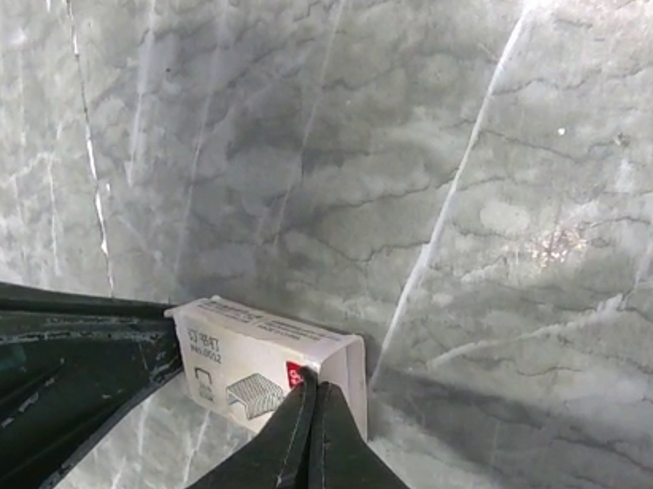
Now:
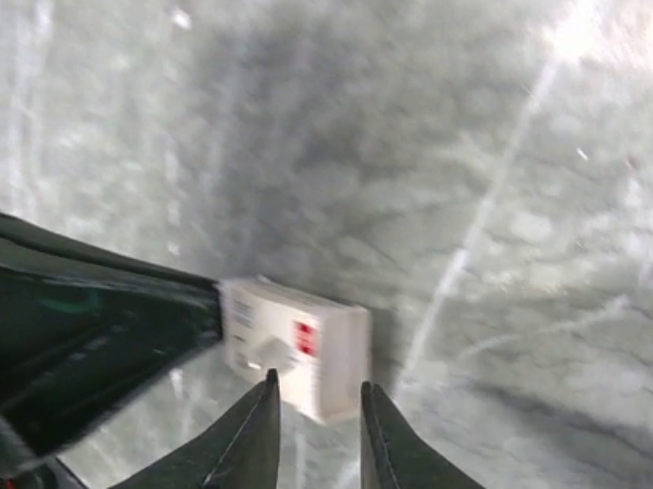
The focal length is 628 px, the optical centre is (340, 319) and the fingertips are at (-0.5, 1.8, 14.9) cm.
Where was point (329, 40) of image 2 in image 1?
[251, 1]
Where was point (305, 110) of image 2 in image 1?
[233, 86]
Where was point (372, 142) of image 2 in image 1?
[313, 122]
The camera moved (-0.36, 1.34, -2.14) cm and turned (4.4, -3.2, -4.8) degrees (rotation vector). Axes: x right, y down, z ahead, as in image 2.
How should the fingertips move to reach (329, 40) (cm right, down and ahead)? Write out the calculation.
Same point in image 1: (251, 1)
Lens distortion: small
Without the rotation = (251, 1) rotated by (-4.4, 3.2, 4.8) degrees = (313, 56)
Shift in x = 313 − 329 = -16 px
Pixels from centre = 313 − 340 = -27 px
Depth = (focal length × move right − pixels from centre × move ahead) / shift = (628 × (-0.36) − (-27) × (-2.14)) / (-16) = (-226.08 − 57.78) / (-16) = -283.86 / (-16) = 17.7 cm
Right of the camera = (x − centre x) × depth / focal length = (329 − 340) × 17.7 / 628 = -0.3 cm
Down from the camera = (y − centre y) × depth / focal length = (40 − 319) × 17.7 / 628 = -7.9 cm
Offset = (right, down, depth) − fingertips = (-0.3, -7.9, 17.7) − (-0.5, 1.8, 14.9) = (0.2, -9.7, 2.8) cm
Between the fingers? no
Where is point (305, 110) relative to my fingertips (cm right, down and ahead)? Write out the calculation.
Same point in image 1: (233, 86)
Lens distortion: small
Without the rotation = (233, 86) rotated by (-4.4, 3.2, 4.8) degrees = (288, 134)
Shift in y = 134 − 110 = 24 px
Pixels from centre = 134 − 319 = -185 px
Depth = (focal length × move down − pixels from centre × move ahead) / shift = (628 × 1.34 − (-185) × (-2.14)) / 24 = (841.52 − 395.9) / 24 = 445.62 / 24 = 18.6 cm
Right of the camera = (x − centre x) × depth / focal length = (305 − 340) × 18.6 / 628 = -1.0 cm
Down from the camera = (y − centre y) × depth / focal length = (110 − 319) × 18.6 / 628 = -6.2 cm
Offset = (right, down, depth) − fingertips = (-1.0, -6.2, 18.6) − (-0.5, 1.8, 14.9) = (-0.5, -8.0, 3.7) cm
Between the fingers? no
